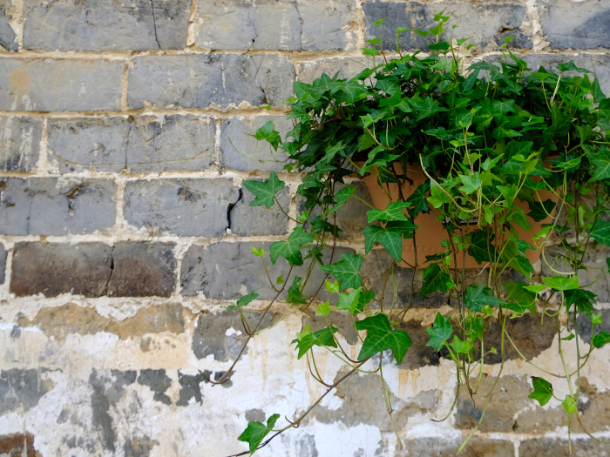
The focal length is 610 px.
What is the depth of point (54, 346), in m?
0.91
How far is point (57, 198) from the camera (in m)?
0.94
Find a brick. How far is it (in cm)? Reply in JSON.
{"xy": [462, 16], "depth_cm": 95.0}
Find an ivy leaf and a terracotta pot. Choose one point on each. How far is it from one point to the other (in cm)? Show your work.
Ivy leaf: pixel (382, 338), depth ≈ 72.2 cm
Terracotta pot: pixel (433, 225), depth ≈ 79.1 cm
Difference in the image plane ≈ 15.0 cm
Depth difference = 79.1 - 72.2 = 6.9 cm
Distance = sqrt(difference in the image plane^2 + depth difference^2) = sqrt(15.0^2 + 6.9^2) = 16.5 cm
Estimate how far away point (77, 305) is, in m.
0.92
